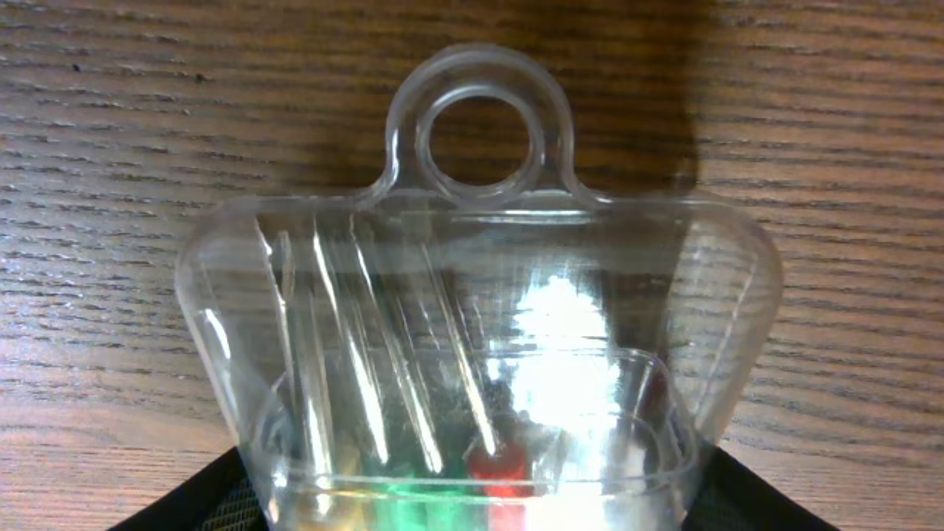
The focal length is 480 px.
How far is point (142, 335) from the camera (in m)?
0.085
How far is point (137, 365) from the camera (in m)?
0.089
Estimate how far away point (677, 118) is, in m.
0.065
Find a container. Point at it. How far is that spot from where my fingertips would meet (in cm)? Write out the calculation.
Where the fingertips would meet: at (466, 439), depth ~ 9.5 cm
Container: at (480, 344), depth ~ 8.0 cm
Ahead = object depth - fingertip depth = 8.0 - 9.5 = -1.5 cm
Right of the fingertips ~ 0.2 cm
Down from the fingertips ~ -2.1 cm
Straight-line distance = sqrt(ahead**2 + right**2 + down**2) = sqrt((-1.5)**2 + 0.2**2 + (-2.1)**2) = 2.6 cm
